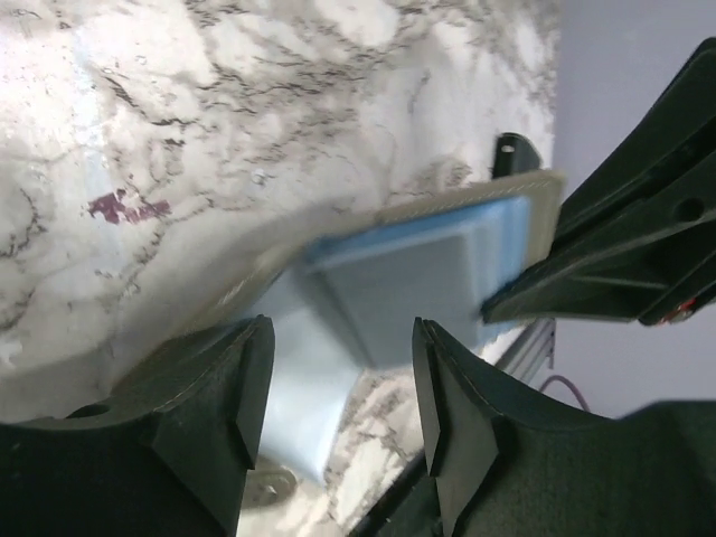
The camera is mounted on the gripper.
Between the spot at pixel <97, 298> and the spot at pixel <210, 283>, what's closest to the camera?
the spot at pixel <97, 298>
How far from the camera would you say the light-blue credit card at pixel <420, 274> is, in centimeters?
approximately 15 cm
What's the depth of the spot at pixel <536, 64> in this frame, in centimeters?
approximately 49 cm
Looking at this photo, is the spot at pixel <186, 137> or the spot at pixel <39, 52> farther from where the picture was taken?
the spot at pixel <186, 137>
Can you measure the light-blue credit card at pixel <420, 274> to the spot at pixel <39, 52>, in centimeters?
approximately 12 cm
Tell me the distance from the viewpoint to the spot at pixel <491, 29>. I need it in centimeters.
approximately 37 cm
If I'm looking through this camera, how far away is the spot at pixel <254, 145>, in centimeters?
approximately 17 cm
